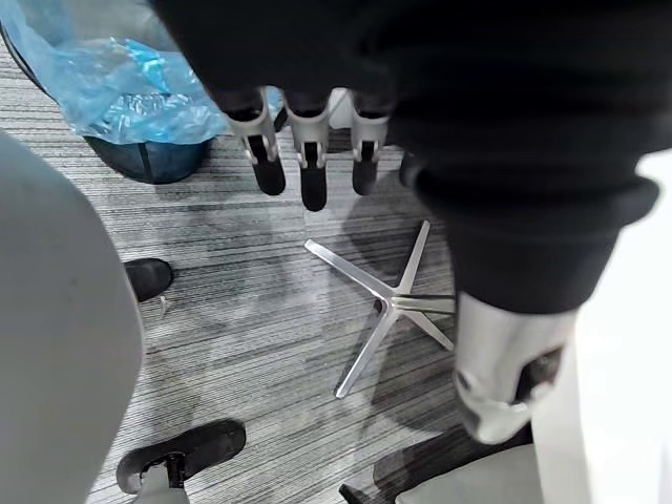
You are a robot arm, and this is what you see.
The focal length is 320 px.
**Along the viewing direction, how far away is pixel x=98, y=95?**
9.7 in

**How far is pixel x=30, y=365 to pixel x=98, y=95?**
8.6 in

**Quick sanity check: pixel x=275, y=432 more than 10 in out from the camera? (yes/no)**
yes

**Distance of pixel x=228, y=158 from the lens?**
23.5 in

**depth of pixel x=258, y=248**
24.2 in

